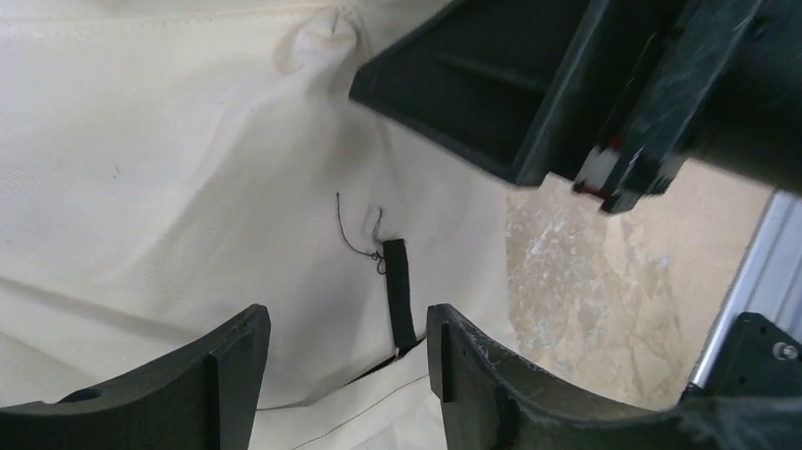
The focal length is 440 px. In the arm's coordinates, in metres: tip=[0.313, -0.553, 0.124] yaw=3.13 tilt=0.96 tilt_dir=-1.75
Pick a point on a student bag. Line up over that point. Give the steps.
Student bag: at (122, 155)
Going straight down, the gripper lands at: (334, 308)
Gap right in the image ≈ -0.083 m
Gap up in the image ≈ 0.057 m
Image right, in the arm's axes = (cos(yaw), sin(yaw)) = (cos(3.13), sin(3.13)) = (-1.000, 0.012)
Image up, in the arm's axes = (-sin(yaw), cos(yaw)) = (-0.012, -1.000)
Move = gap right × image right + gap up × image up = -0.083 × (-1.000, 0.012) + 0.057 × (-0.012, -1.000) = (0.082, -0.058) m
Target = tip + move = (0.313, -0.553) + (0.082, -0.058) = (0.395, -0.611) m
Distance to move = √(0.082² + (-0.058)²) = 0.100 m
Lined up to begin with (within 0.02 m)? 0.100 ≥ 0.02, so no
